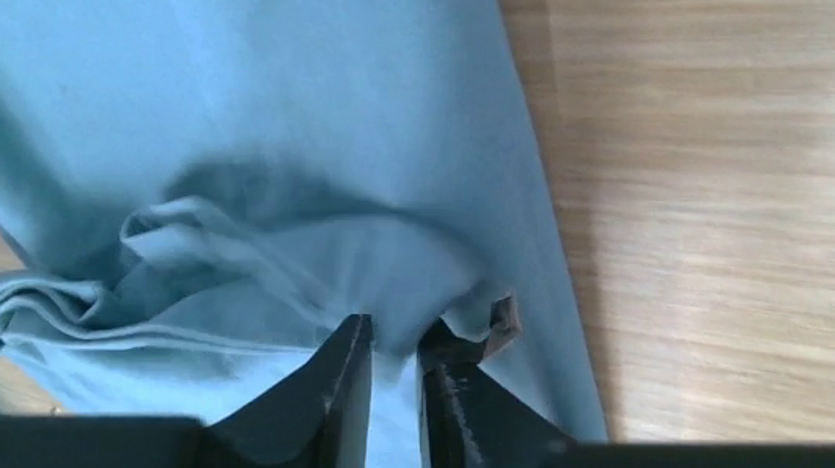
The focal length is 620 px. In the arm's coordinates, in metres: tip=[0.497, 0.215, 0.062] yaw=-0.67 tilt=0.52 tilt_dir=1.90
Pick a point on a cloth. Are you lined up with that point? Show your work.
Cloth: pixel (224, 98)
Where the gripper would land: (391, 324)
Gap right in the image: about -0.062 m
Gap up in the image: about 0.039 m
Image right, in the arm's axes = (cos(yaw), sin(yaw)) = (cos(-0.67), sin(-0.67)) = (0.784, -0.621)
Image up, in the arm's axes = (-sin(yaw), cos(yaw)) = (0.621, 0.784)
Move = gap right * image right + gap up * image up = -0.062 * (0.784, -0.621) + 0.039 * (0.621, 0.784) = (-0.024, 0.069) m
New position = tip + move = (0.497, 0.215) + (-0.024, 0.069) = (0.473, 0.284) m
Length of the move = sqrt((-0.024)^2 + 0.069^2) = 0.073 m
Lined up (within 0.02 m)? 0.073 >= 0.02, so no
